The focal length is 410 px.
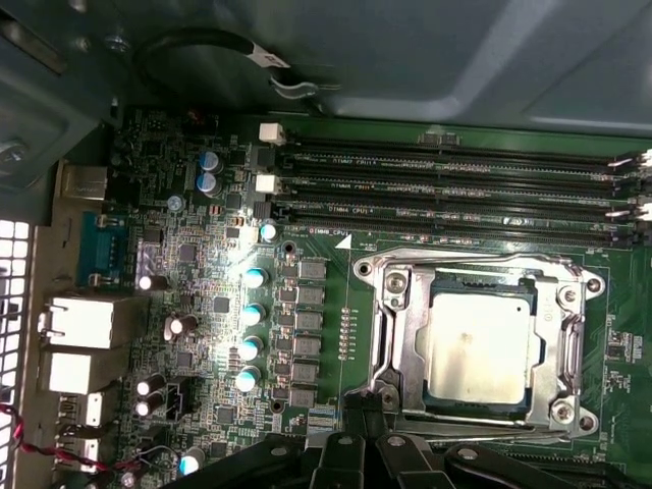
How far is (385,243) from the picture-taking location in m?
0.168

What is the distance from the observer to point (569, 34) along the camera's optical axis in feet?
0.341

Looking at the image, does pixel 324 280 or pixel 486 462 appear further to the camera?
pixel 324 280

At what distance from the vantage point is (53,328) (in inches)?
5.62

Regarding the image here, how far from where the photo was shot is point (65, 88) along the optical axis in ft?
0.360

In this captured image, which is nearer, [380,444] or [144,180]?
[380,444]

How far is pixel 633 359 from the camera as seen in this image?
0.163m

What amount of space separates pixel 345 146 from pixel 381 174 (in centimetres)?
1.9

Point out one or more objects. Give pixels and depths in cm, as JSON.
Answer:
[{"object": "cpu cover", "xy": [392, 336], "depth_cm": 16.2}]

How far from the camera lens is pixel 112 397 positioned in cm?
16.3

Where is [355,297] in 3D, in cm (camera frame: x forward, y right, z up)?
(16.8, 1.3, -1.9)

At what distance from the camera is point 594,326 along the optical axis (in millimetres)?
164

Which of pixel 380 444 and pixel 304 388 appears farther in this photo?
pixel 304 388

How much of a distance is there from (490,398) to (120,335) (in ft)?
0.475

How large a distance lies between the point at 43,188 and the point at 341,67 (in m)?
0.112

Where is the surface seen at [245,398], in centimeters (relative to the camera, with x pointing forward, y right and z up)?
(16.9, -3.3, -6.2)

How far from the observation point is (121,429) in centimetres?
17.0

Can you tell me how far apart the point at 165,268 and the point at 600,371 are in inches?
7.32
